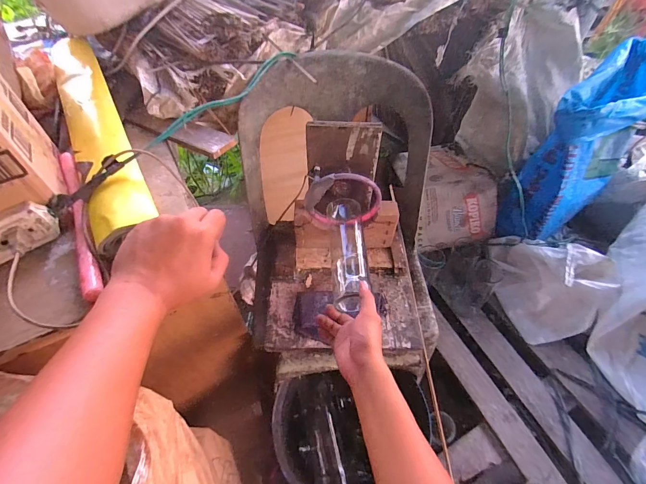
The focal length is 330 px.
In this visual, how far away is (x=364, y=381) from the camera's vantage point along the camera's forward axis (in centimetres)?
43.1

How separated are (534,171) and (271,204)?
29.90 inches

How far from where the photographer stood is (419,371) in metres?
0.672

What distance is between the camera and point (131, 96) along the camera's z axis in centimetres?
64.8

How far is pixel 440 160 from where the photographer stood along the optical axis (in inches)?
42.82

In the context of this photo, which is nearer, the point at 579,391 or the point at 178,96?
the point at 178,96

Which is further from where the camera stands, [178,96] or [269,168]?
[269,168]

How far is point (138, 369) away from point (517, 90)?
112.5 cm

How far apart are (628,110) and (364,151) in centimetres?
62.0

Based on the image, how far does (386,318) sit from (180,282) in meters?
0.425

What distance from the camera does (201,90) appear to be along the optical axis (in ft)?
2.015

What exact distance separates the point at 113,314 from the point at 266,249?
0.490 m

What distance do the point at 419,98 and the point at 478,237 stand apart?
592 millimetres

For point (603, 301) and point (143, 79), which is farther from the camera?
point (603, 301)

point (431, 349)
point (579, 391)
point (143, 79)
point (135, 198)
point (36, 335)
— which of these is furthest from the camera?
point (579, 391)

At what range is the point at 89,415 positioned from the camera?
0.200 meters

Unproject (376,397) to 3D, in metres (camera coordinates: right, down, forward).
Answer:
(0.068, 0.198, 0.418)

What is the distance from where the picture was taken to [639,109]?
2.388 feet

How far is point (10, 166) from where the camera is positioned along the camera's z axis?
34.8 cm

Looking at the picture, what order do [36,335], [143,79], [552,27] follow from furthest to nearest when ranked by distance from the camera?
[552,27], [143,79], [36,335]

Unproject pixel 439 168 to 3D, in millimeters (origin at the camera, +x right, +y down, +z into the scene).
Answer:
(368, -231, 1034)

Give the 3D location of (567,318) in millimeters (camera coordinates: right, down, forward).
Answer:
(665, 209, 892)

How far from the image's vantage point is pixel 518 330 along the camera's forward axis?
944 millimetres
